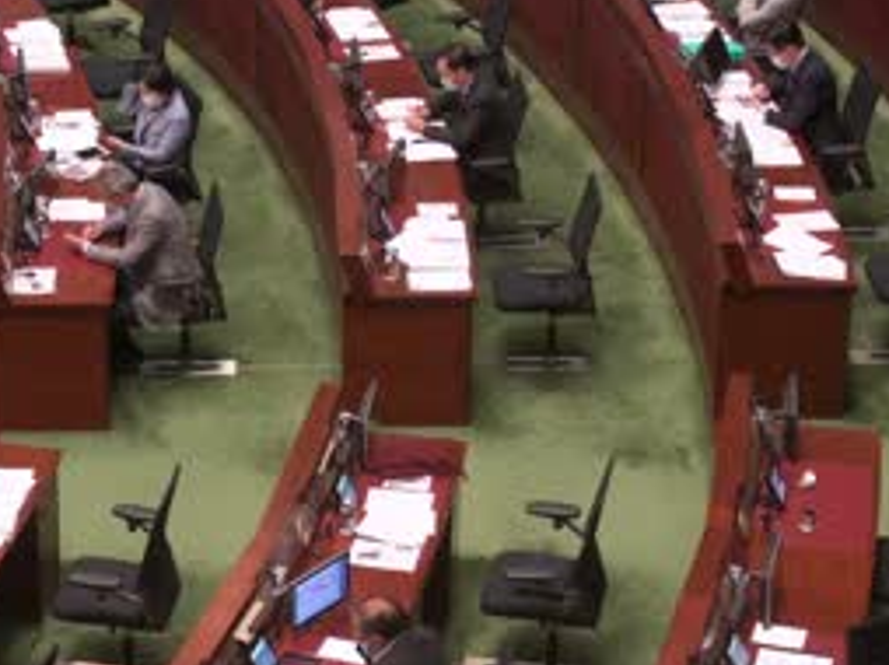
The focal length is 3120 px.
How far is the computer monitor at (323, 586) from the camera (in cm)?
1107.8
